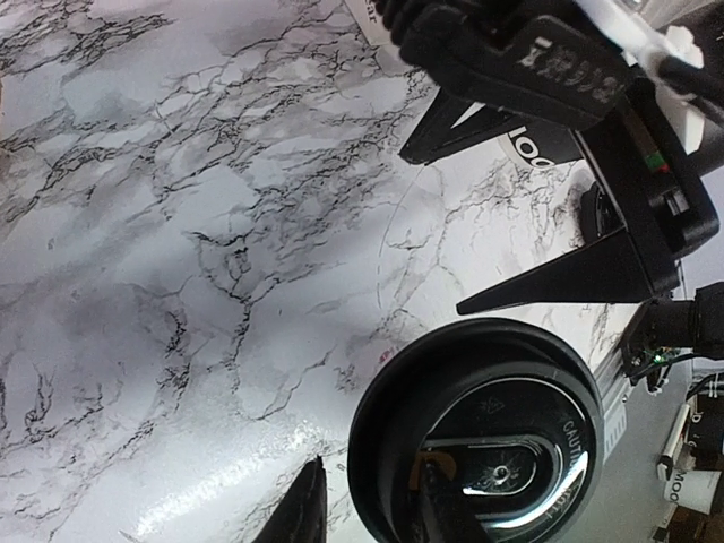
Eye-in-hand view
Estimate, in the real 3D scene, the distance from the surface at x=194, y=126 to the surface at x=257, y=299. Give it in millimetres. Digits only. 98
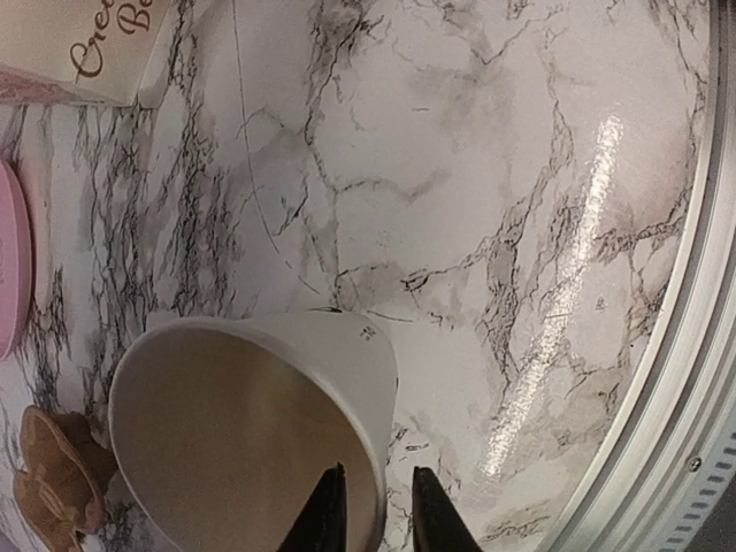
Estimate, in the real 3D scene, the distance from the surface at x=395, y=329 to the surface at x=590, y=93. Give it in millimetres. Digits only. 156
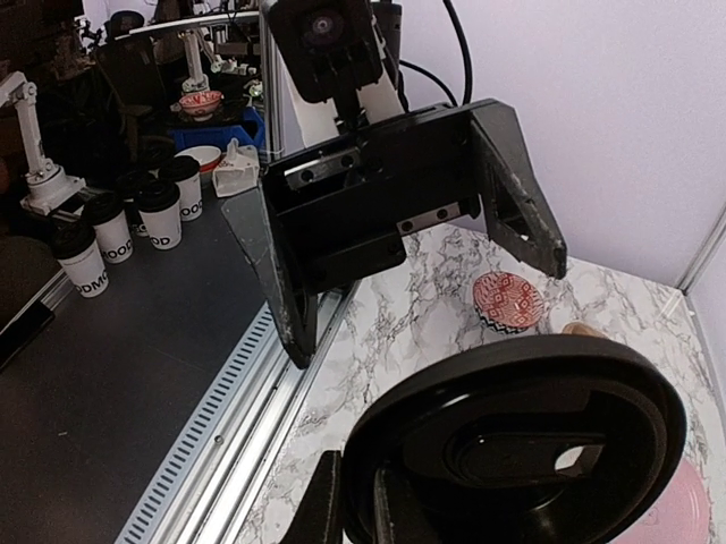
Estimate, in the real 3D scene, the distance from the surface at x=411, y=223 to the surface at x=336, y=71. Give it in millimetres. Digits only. 89
